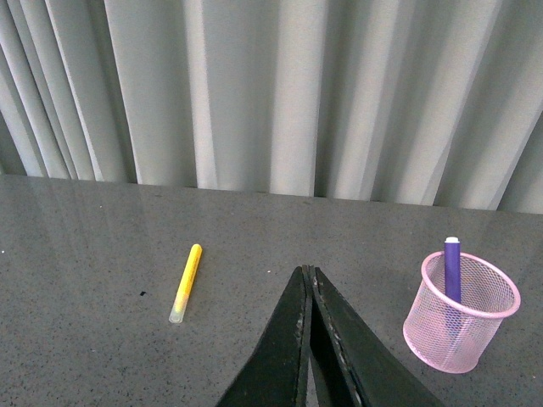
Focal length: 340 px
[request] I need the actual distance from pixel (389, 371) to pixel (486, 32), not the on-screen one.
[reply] 58.4 cm.
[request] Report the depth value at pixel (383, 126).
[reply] 59.3 cm.
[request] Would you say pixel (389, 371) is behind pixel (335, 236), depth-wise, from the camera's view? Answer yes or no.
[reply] No.
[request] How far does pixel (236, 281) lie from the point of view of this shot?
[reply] 45.3 cm.
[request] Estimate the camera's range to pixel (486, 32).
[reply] 48.3 cm.
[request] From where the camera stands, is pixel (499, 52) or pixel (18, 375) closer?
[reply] Pixel (18, 375).
